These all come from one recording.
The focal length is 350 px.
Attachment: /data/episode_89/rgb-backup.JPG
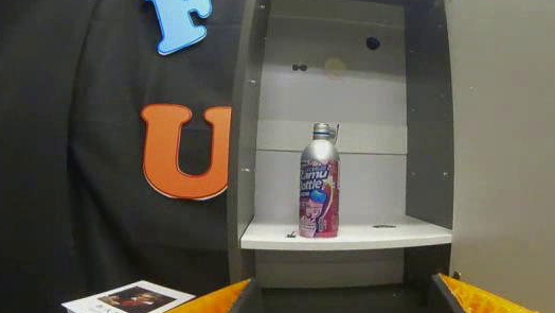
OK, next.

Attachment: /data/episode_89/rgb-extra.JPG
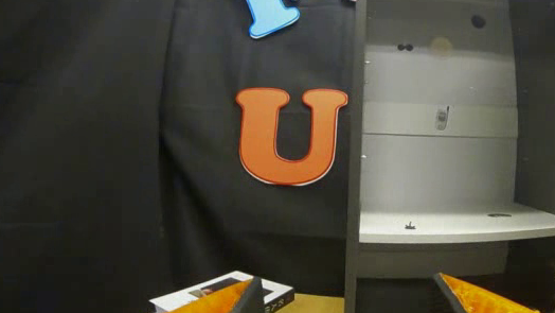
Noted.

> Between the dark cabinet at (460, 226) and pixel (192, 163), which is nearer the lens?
the dark cabinet at (460, 226)
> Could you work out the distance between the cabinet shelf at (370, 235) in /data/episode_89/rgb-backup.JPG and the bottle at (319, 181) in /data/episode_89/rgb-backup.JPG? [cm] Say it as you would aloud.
fourteen centimetres
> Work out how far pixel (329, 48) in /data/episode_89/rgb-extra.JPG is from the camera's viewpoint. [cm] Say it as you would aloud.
ninety-five centimetres
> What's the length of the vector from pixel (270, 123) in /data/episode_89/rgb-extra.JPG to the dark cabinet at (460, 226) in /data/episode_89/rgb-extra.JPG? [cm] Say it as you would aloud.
sixty-three centimetres
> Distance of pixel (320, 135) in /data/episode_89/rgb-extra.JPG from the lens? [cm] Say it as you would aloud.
ninety centimetres
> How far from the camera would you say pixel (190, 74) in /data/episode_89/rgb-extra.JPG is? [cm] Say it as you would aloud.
one hundred one centimetres
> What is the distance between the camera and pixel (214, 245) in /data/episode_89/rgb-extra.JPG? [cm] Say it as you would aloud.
one hundred centimetres
